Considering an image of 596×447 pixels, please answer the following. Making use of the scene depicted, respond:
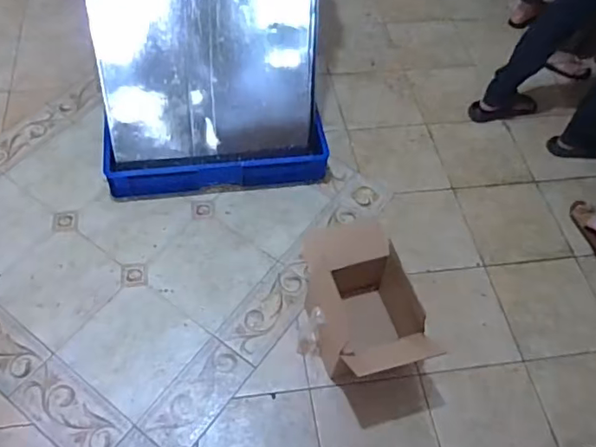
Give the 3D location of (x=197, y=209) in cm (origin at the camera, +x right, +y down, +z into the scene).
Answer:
(-32.2, -4.6, 167.0)

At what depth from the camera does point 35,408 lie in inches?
50.94

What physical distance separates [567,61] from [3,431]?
228.7cm

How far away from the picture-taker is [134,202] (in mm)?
1657

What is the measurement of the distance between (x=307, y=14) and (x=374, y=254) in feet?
2.272

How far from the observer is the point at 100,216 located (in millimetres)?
1630

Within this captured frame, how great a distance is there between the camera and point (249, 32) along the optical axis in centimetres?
149.6

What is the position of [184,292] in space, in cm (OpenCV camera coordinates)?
(-32.8, 20.0, 151.9)

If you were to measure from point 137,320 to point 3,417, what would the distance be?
0.393m

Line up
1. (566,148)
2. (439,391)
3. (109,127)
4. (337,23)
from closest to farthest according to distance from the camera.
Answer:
1. (439,391)
2. (109,127)
3. (566,148)
4. (337,23)

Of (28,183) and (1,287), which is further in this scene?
(28,183)

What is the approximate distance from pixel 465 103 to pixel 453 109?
0.156ft

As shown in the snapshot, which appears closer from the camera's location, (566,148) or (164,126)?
(164,126)

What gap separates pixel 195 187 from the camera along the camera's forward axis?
1.685 metres

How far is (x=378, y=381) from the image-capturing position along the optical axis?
140.9 centimetres

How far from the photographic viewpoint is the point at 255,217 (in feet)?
5.519

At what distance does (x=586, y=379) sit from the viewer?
58.05 inches

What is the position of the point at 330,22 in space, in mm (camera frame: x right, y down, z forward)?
(135, -845, 2240)

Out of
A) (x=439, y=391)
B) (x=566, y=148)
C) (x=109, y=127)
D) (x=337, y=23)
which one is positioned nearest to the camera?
(x=439, y=391)

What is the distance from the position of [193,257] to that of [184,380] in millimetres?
377

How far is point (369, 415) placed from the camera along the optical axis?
1370 millimetres

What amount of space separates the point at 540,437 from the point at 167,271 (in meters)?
1.096

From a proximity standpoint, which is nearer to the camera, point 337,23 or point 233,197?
point 233,197
